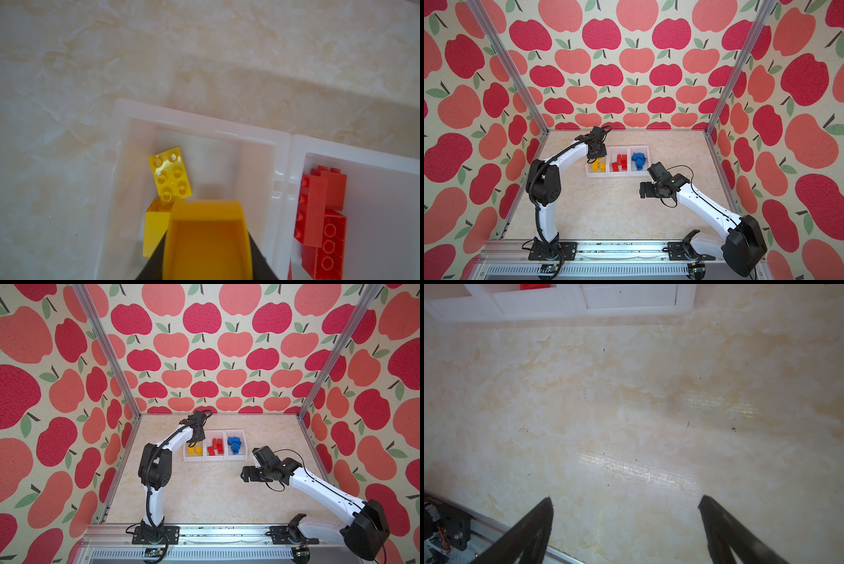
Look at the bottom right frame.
Which way is the containers @ (544,303), left or right of the gripper jaws?
Left.
Please report the up or down distance, in the wrist camera image, between the gripper's pointing line and the containers @ (544,303).
Up by 11.2 cm.
Along the approach direction, how far must the gripper still advance to reach the containers @ (544,303)?
15.2 cm.
